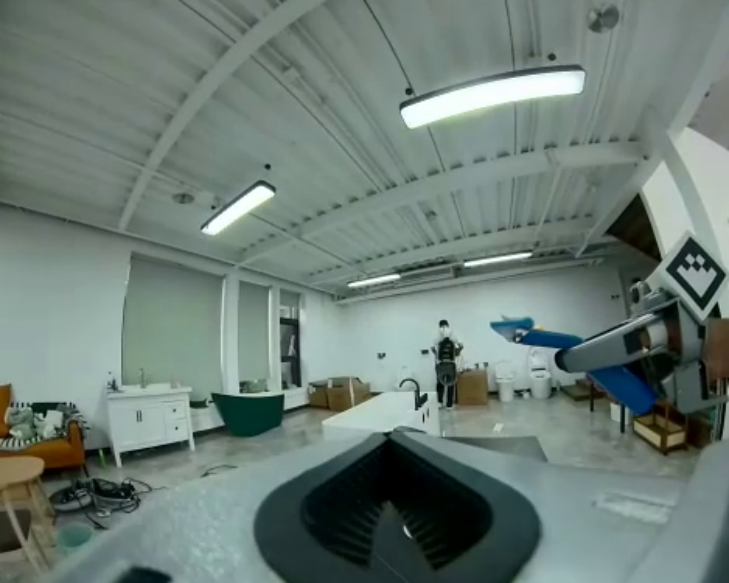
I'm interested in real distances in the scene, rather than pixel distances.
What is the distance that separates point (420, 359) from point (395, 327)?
0.965 m

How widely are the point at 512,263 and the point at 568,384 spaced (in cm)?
279.5

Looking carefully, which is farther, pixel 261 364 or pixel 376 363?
pixel 376 363

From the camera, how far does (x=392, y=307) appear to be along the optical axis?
18.264 ft

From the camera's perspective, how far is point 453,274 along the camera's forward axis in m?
4.809

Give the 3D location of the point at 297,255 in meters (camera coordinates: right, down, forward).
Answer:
(-1.181, -0.644, 4.113)

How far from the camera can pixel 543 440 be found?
184.4 cm

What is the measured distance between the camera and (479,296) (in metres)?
4.735

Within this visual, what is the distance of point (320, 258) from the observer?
14.150 ft

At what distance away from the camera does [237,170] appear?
2.035 m

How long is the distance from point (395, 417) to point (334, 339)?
409.5 centimetres

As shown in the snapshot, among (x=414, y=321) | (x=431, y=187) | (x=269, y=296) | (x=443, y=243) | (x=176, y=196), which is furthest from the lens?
(x=414, y=321)

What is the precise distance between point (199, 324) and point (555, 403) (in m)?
5.927

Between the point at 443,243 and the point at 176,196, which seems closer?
the point at 176,196

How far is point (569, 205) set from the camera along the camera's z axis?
2.573m

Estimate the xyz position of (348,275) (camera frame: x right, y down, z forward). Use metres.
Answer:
(-0.310, -0.314, 4.695)

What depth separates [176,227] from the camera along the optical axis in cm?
273.7

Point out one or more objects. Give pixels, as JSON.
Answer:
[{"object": "squeegee", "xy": [543, 336]}]
